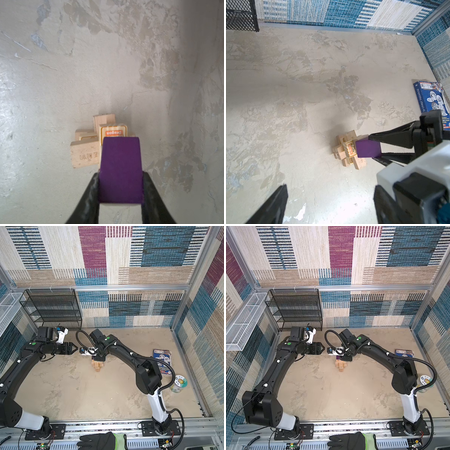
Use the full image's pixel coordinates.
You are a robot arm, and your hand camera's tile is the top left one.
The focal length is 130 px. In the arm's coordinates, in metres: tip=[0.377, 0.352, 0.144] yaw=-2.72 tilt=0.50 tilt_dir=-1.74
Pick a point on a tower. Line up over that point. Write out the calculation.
Tower: at (85, 155)
Spot straight below the gripper: (118, 182)
Gap right in the image: about -0.022 m
Gap up in the image: about 0.001 m
Image right, in the arm's axes = (cos(yaw), sin(yaw)) = (cos(-2.72), sin(-2.72)) = (-0.912, -0.409)
Image up, in the arm's axes = (-sin(yaw), cos(yaw)) = (0.409, -0.912)
Move = gap right * image right + gap up * image up = -0.022 * (-0.912, -0.409) + 0.001 * (0.409, -0.912) = (0.020, 0.008) m
New position = tip + move = (0.377, 0.352) + (0.020, 0.008) = (0.397, 0.360) m
Distance to move = sqrt(0.020^2 + 0.008^2) = 0.022 m
Lined up already (within 0.02 m)? 0.022 >= 0.02, so no
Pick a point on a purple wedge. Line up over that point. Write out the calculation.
Purple wedge: at (120, 155)
Spot straight below the gripper: (118, 182)
Gap right in the image: about 0.001 m
Gap up in the image: about 0.019 m
Image right, in the arm's axes = (cos(yaw), sin(yaw)) = (cos(-2.72), sin(-2.72)) = (-0.912, -0.409)
Image up, in the arm's axes = (-sin(yaw), cos(yaw)) = (0.409, -0.912)
Move = gap right * image right + gap up * image up = 0.001 * (-0.912, -0.409) + 0.019 * (0.409, -0.912) = (0.007, -0.018) m
New position = tip + move = (0.377, 0.352) + (0.007, -0.018) = (0.384, 0.334) m
Distance to move = sqrt(0.007^2 + (-0.018)^2) = 0.019 m
Lined up already (within 0.02 m)? 0.019 < 0.02, so yes
